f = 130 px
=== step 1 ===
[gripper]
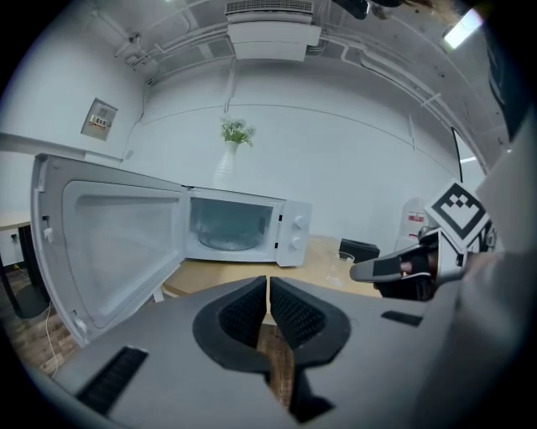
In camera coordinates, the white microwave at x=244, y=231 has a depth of 69.1 cm.
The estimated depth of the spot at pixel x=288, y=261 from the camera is 45.2 cm.
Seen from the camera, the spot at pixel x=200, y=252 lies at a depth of 39.5 cm.
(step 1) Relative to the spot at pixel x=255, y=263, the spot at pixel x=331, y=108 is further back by 70.1 cm.
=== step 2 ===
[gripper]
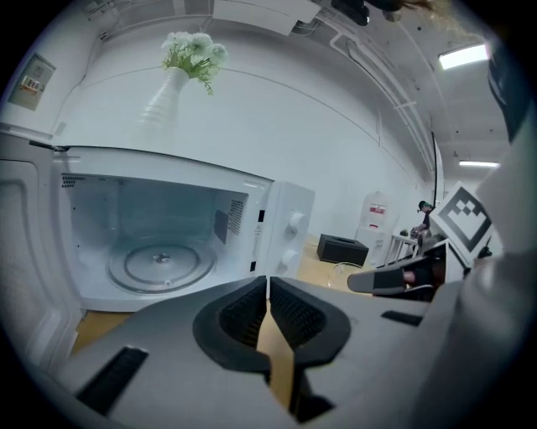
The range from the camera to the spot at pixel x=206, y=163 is 15.4 cm.
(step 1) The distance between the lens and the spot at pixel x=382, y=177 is 117.5 cm.
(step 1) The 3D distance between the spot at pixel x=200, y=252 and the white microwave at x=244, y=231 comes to 31.4 cm.
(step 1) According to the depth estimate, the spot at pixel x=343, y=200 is 122.4 cm from the camera.
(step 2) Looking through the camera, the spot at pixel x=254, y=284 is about 9.0 cm away.
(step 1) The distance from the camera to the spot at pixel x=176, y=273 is 31.0 cm.
